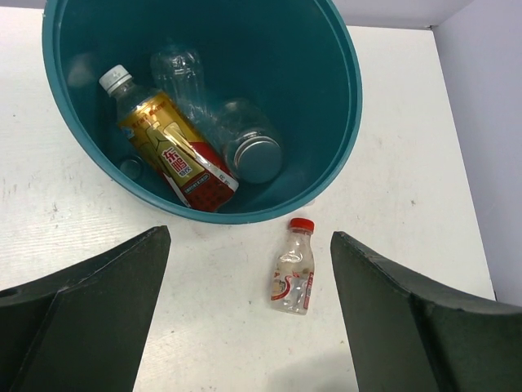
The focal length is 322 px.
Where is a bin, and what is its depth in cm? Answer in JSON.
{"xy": [326, 74], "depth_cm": 30.7}
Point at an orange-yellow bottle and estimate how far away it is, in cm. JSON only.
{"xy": [172, 150], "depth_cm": 33.5}
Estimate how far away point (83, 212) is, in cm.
43.4
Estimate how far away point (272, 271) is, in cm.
52.5
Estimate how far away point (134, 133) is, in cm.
32.9
